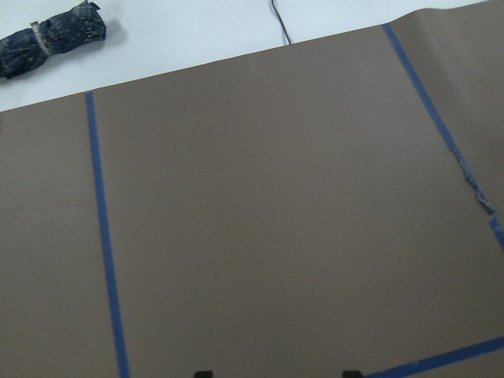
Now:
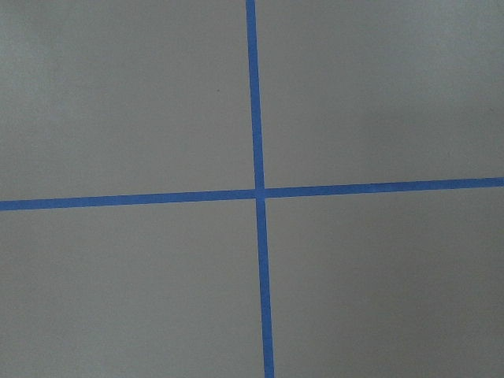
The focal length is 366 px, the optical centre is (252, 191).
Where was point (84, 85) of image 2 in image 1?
out of view
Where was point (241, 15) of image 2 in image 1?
[96, 240]
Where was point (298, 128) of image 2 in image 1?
[164, 354]
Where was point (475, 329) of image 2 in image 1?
out of view
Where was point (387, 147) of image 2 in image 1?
[265, 357]
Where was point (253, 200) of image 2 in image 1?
out of view
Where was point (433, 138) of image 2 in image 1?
[315, 334]
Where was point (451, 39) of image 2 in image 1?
[312, 220]
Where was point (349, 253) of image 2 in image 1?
out of view
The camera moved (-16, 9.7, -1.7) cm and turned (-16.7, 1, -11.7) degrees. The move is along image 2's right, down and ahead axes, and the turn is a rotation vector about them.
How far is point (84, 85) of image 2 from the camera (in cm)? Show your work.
In image 1: out of view, so can't triangulate
Depth by eye ≈ 39.7 cm
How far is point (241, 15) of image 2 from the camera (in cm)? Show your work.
In image 1: (96, 240)
Lens distortion: small
Corrected for the turn = (96, 240) rotated by (16.7, -1, 11.7) degrees = (90, 99)
Disparity in x = 90 − 241 = -151 px
Pixels from centre = 90 − 252 = -162 px
Depth = (focal length × move right − pixels from centre × move ahead) ÷ disparity = (366 × (-16) − (-162) × (-1.7)) ÷ (-151) = (-5856 − 275.4) ÷ (-151) = -6131.4 ÷ (-151) = 40.6 cm
